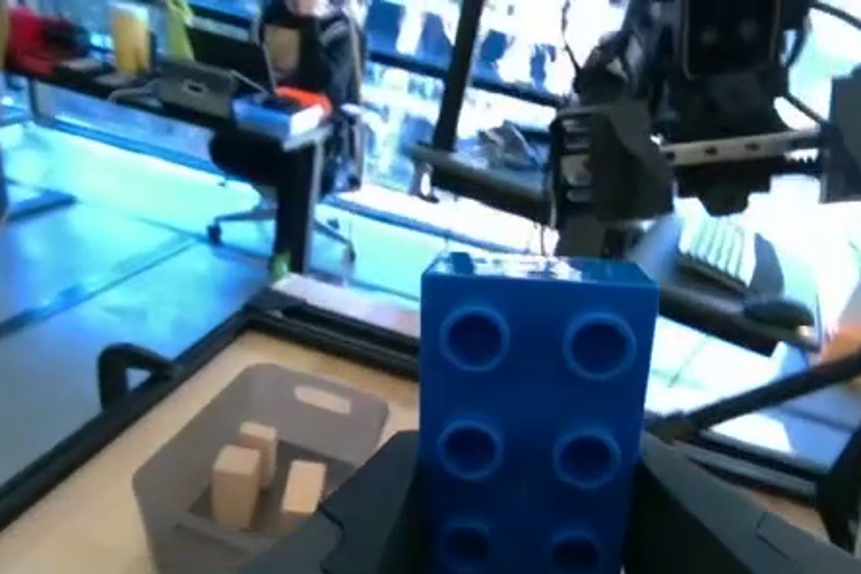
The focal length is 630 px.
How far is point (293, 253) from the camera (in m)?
2.572
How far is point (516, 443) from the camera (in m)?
0.088
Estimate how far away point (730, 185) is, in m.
0.361
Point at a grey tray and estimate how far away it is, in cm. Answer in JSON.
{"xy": [326, 415], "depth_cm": 60.9}
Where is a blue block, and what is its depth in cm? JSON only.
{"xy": [538, 320], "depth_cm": 8.3}
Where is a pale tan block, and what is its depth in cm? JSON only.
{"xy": [235, 468], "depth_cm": 50.0}
